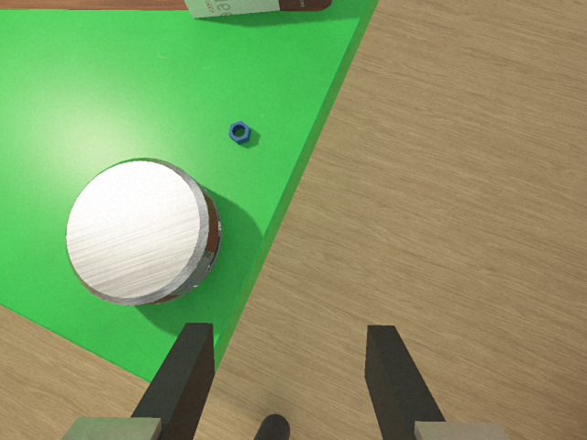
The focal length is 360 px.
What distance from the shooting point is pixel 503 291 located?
108.3 centimetres

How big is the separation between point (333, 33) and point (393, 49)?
3.836ft

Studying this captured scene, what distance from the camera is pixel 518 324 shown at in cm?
106.1

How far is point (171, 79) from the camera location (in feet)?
0.843

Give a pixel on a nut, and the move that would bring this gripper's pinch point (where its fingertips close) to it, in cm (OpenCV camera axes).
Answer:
(238, 126), offset (-3.6, -11.5, 9.2)

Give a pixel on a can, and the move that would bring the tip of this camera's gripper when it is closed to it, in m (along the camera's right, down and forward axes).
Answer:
[143,233], offset (-0.081, -0.046, 0.050)

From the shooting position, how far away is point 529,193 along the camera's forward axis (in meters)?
1.132

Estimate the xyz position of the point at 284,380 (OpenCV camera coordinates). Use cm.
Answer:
(-2.7, 48.5, 109.0)

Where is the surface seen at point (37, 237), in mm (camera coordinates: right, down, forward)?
(-172, 12, 242)

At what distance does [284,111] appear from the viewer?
244mm

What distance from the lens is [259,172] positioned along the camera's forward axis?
23.7 cm

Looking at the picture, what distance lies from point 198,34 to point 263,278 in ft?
3.117

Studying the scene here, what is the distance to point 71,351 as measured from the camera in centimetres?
116.6

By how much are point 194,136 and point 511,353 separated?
1.151 metres

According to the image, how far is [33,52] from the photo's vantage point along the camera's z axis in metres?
0.272

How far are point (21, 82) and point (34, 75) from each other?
11 mm
